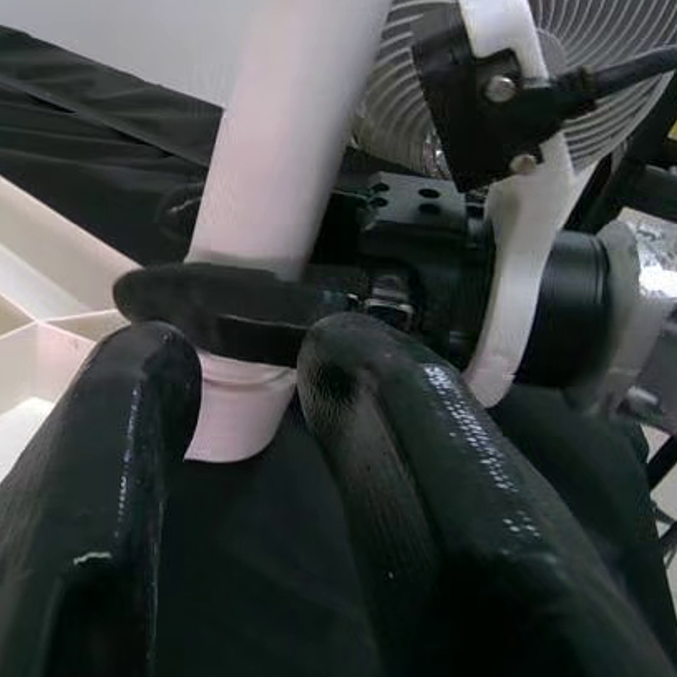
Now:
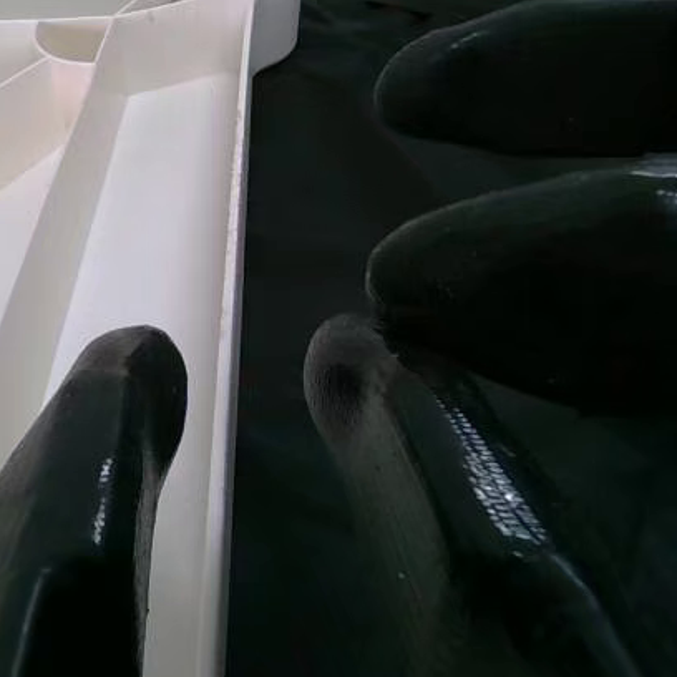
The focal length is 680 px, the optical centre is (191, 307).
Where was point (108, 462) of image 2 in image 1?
on the gripper
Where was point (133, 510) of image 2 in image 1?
on the gripper
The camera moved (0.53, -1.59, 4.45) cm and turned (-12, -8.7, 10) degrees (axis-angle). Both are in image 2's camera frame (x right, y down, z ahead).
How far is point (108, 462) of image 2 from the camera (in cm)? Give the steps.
Match in image 1: it moves with the camera, so can't triangulate
Depth by eye: about 6.6 cm
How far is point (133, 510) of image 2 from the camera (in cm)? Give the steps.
Match in image 1: it moves with the camera, so can't triangulate
Depth by eye: about 6.3 cm
